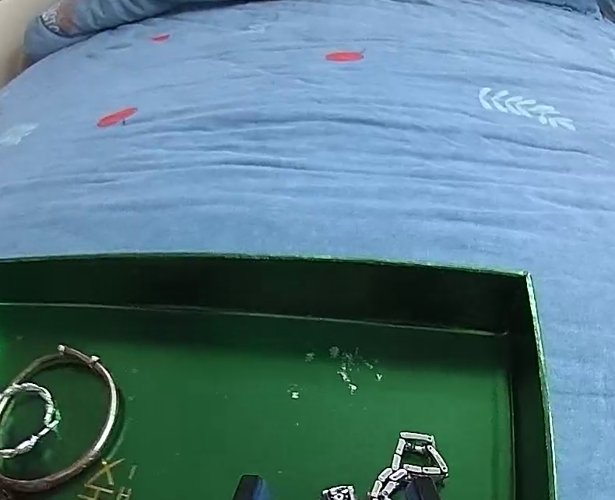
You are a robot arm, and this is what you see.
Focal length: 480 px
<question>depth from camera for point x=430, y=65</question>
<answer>486 mm.</answer>
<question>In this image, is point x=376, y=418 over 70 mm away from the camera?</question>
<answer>Yes.</answer>
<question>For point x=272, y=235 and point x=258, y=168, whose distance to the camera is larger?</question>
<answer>Point x=258, y=168.</answer>
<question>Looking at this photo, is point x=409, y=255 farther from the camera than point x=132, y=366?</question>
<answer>Yes.</answer>
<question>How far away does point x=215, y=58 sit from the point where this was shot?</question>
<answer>595 mm.</answer>
